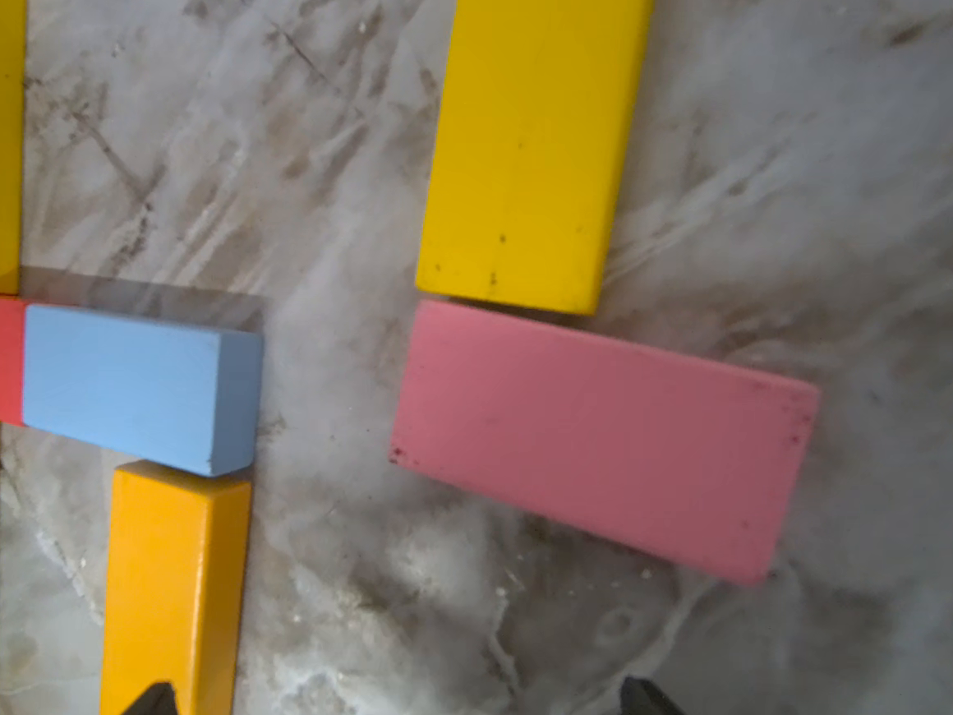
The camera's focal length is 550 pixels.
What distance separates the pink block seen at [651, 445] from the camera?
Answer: 83mm.
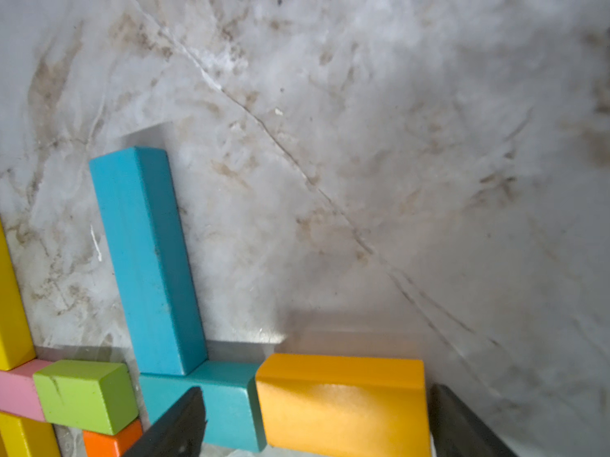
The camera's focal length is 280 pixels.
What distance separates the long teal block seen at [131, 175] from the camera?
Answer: 107mm.
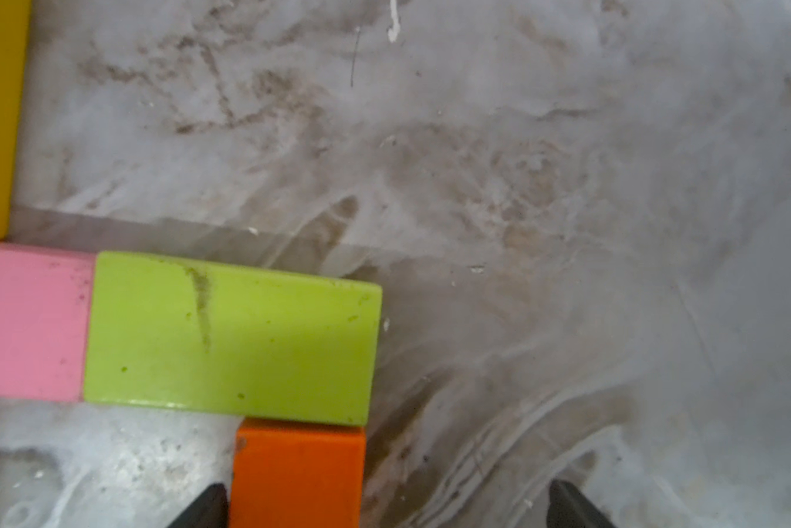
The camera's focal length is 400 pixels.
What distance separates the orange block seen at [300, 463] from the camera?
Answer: 87mm.
